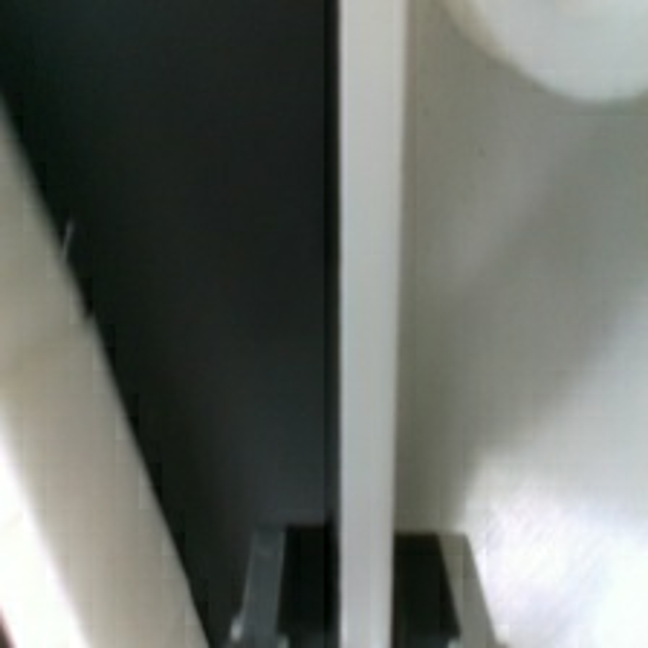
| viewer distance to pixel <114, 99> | 4.3 in |
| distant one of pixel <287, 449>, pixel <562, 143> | pixel <287, 449> |
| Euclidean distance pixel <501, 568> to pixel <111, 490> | 3.6 in |
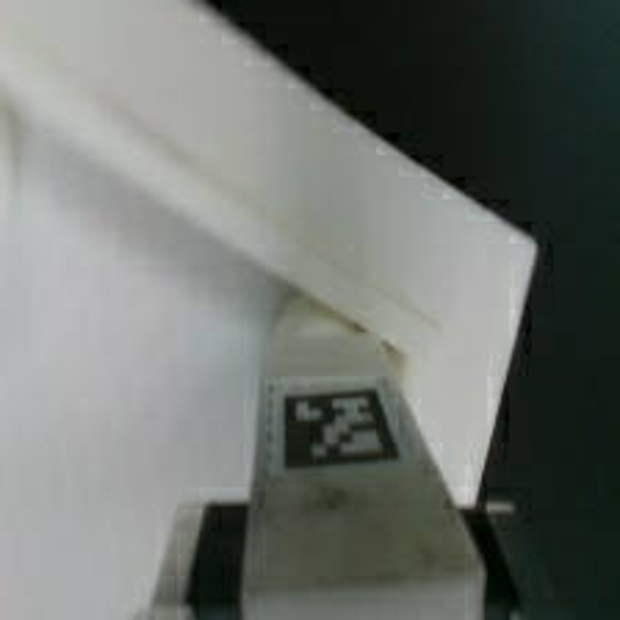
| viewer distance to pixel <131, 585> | 5.9 in |
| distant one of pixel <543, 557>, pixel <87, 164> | pixel <543, 557> |
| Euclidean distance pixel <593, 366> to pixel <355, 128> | 3.9 in |
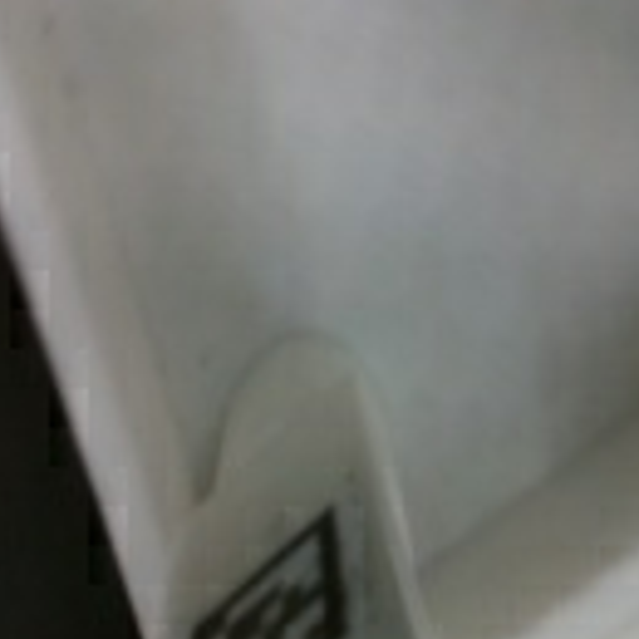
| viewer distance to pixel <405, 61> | 5.3 in |
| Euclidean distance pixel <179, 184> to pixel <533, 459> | 2.8 in |
